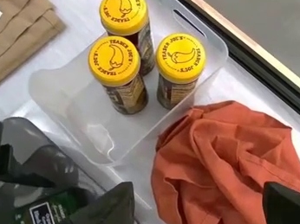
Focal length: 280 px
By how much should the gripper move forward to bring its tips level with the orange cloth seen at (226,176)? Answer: 16.4 cm
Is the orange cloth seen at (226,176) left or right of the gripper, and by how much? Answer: right: 4.1 cm
